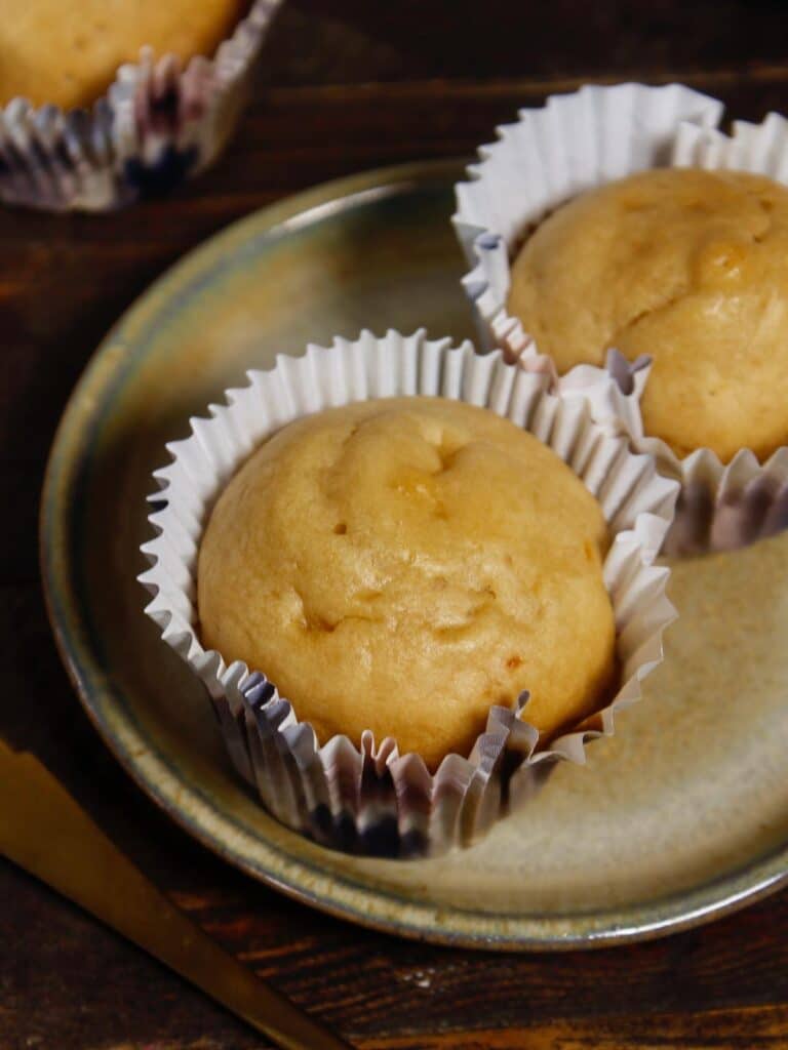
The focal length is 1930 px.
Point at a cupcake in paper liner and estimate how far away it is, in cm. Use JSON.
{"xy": [408, 583], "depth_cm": 24.5}
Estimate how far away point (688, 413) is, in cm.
27.5
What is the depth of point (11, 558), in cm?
29.6
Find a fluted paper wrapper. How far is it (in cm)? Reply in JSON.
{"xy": [376, 769], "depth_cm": 23.9}
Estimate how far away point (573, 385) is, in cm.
27.5
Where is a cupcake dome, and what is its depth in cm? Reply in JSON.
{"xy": [411, 573], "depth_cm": 24.5}
